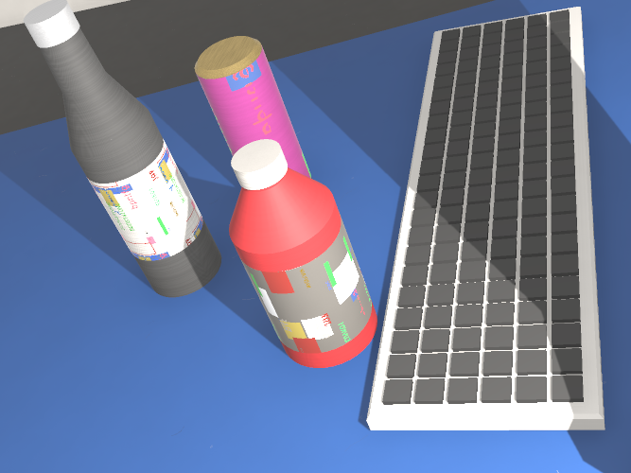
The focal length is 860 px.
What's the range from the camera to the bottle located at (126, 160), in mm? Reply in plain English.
Around 573 mm.
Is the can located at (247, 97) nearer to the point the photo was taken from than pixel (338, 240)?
No.
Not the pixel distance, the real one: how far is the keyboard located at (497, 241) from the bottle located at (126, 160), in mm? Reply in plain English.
Just about 253 mm.
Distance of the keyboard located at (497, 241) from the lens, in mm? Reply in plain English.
About 573 mm.
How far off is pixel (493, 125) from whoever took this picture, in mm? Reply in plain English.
Around 668 mm.
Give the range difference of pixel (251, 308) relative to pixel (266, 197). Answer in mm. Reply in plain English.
It's 132 mm farther away.
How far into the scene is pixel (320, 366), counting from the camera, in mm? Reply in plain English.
559 mm or so.
